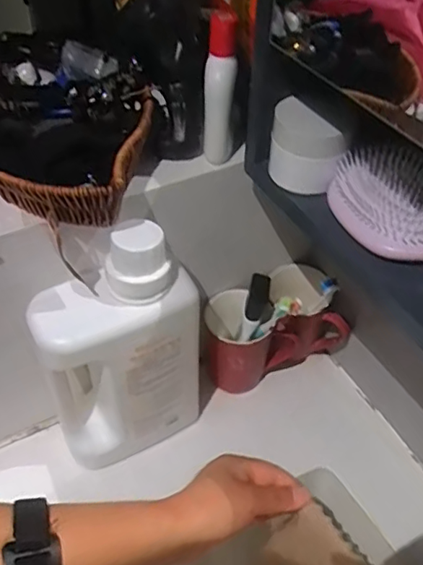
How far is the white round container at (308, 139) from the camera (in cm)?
47.1
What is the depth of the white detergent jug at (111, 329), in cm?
57.2
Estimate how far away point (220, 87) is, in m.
0.498
